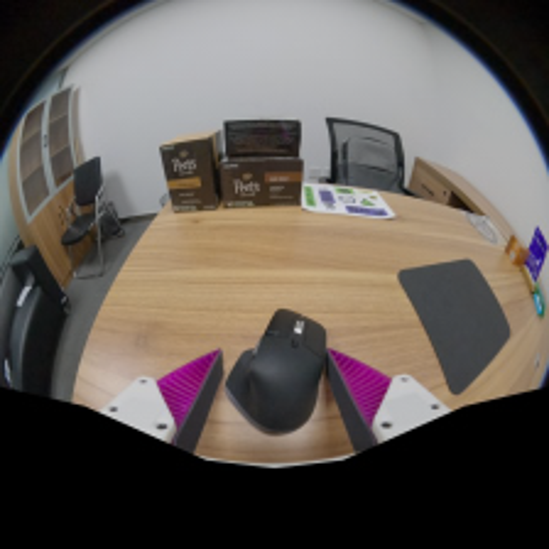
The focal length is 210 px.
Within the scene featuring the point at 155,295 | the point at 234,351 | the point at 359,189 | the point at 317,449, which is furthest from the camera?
the point at 359,189

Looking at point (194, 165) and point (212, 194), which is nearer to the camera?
point (194, 165)

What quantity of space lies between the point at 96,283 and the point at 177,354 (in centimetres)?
161.0

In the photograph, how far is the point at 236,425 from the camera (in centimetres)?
15.2

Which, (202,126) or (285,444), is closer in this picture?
(285,444)

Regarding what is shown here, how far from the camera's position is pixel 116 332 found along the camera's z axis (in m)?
0.207

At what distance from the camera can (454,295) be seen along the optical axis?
246 millimetres

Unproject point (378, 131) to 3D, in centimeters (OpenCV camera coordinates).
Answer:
(52.1, -71.4, 79.8)

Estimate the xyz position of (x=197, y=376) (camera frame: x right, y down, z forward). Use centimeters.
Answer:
(-4.8, 6.3, 11.6)

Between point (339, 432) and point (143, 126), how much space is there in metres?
1.988

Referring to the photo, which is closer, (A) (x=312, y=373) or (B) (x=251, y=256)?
(A) (x=312, y=373)

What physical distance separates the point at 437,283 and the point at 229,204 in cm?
39.1

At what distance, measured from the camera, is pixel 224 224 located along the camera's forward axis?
1.172 feet

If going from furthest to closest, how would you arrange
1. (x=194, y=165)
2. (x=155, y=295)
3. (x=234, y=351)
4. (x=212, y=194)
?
(x=212, y=194)
(x=194, y=165)
(x=155, y=295)
(x=234, y=351)

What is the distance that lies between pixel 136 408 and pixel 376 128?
1215mm

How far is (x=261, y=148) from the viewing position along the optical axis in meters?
0.324

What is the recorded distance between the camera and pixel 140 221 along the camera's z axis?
1752mm

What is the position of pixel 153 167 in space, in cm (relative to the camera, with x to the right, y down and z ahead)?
(-101.7, -88.4, 141.8)

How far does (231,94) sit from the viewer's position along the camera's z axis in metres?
1.059

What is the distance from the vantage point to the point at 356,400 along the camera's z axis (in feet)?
0.291

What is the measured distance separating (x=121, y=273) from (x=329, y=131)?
0.951 m

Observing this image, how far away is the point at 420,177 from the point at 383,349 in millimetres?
1342

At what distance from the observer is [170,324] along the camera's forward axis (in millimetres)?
222
